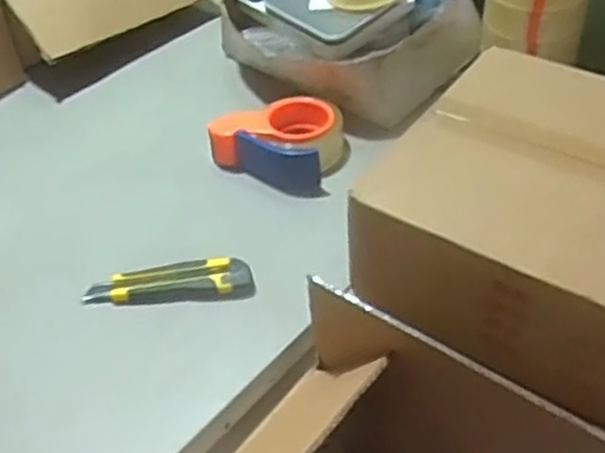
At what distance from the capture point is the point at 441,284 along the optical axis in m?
0.571

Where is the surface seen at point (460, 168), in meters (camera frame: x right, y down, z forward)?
(0.129, -0.047, 0.618)

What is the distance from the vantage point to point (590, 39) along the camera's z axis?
89.9 centimetres

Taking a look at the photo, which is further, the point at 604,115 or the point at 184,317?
the point at 184,317

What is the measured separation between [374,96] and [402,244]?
1.153 ft

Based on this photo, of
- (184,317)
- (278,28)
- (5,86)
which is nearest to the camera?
(184,317)

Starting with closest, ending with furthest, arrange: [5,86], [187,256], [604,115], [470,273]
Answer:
[470,273]
[604,115]
[187,256]
[5,86]

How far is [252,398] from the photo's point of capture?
0.670m

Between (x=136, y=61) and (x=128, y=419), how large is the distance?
0.549 meters

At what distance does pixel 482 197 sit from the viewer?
61.1cm

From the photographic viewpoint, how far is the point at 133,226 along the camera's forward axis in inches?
31.84

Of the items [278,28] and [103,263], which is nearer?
[103,263]

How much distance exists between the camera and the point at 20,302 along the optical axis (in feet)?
2.439

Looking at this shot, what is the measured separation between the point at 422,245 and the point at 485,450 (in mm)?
155

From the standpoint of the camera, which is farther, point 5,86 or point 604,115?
point 5,86

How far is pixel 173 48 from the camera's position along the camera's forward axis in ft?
3.474

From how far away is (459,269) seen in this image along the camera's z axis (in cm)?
55.7

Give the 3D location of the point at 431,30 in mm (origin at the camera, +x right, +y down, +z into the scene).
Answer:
(148, -225, 866)

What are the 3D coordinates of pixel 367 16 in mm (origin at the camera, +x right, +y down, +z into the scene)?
(77, -250, 893)

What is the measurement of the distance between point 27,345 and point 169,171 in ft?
0.842

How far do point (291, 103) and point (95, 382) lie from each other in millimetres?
379

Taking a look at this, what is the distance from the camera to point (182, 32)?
1.099 meters

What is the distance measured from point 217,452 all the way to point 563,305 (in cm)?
32.1
